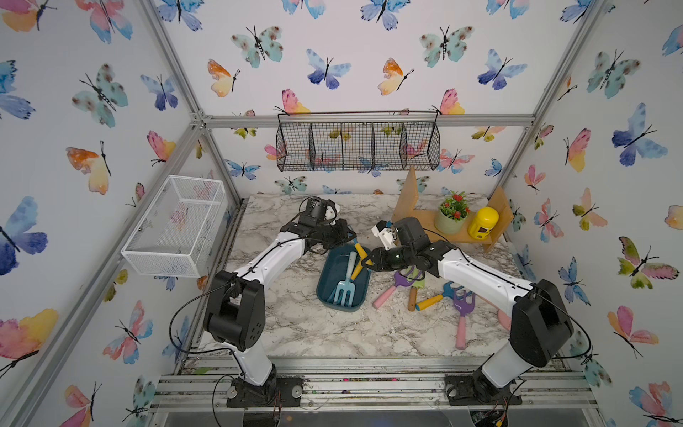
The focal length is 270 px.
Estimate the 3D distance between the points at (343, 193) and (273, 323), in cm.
64.6
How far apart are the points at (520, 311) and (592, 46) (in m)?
0.839
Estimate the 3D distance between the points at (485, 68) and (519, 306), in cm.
76.5
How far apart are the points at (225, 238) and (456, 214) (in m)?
0.943
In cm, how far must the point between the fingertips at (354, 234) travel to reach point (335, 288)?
21.1
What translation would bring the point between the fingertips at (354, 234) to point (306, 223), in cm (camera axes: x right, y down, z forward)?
-12.9, -3.4, -17.2
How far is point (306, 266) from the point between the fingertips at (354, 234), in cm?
25.7
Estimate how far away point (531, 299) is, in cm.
48.8
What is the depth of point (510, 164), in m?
1.092
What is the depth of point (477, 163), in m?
1.127
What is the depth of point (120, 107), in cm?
67.0
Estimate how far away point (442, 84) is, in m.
0.890
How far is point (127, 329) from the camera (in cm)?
67.7
